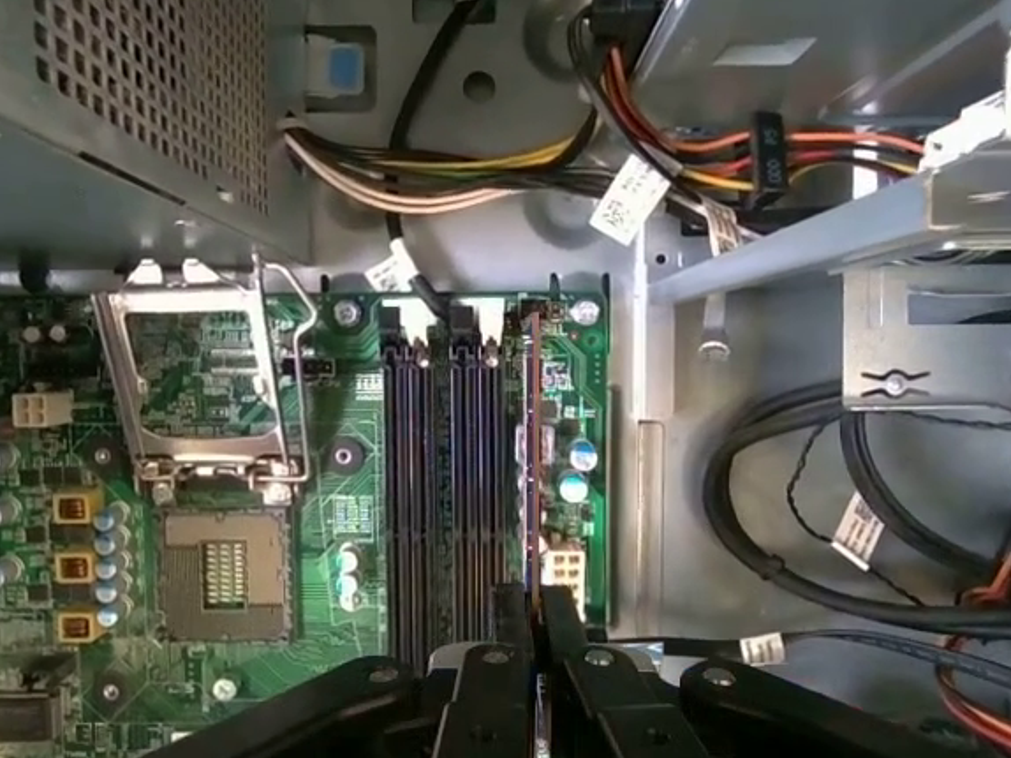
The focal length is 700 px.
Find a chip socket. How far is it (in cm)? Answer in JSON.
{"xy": [226, 563], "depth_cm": 21.4}
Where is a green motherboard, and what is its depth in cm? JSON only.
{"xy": [101, 621], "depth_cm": 21.4}
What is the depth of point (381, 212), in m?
0.218
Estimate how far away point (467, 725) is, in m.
0.089
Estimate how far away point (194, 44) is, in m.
0.134
